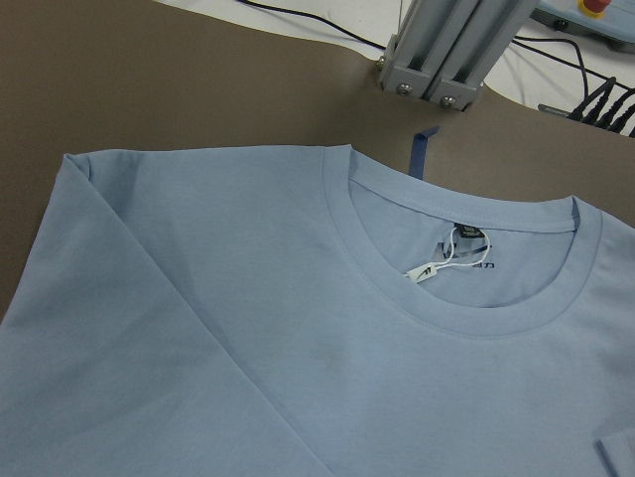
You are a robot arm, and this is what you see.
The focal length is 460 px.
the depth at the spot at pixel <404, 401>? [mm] 236mm.
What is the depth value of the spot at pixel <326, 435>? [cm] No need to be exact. Maybe 22cm.
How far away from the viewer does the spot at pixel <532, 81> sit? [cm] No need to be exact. Somewhere near 54cm.
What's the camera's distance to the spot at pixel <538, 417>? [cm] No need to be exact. About 25cm from the camera.
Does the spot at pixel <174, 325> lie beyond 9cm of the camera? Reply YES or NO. YES
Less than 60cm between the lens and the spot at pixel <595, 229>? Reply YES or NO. YES
